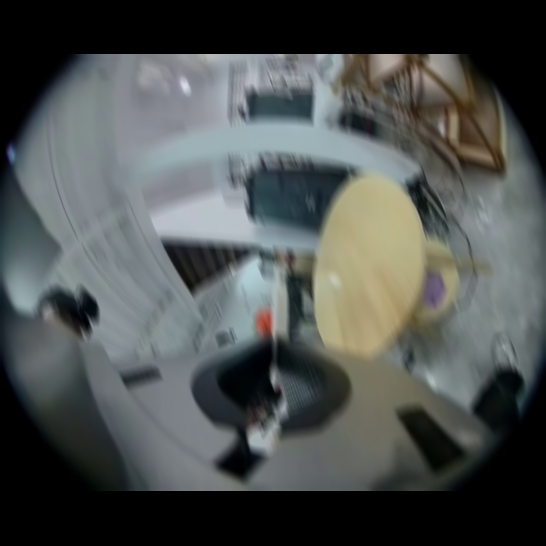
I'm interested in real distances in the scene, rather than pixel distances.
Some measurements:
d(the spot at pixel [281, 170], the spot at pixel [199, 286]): 2.47 m
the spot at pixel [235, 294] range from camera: 3.78 m
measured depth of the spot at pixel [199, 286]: 2.41 m
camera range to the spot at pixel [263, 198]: 1.07 m
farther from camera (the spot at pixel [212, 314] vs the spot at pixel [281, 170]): The spot at pixel [212, 314]
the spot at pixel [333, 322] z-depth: 0.38 m
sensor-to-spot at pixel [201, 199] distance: 2.43 m
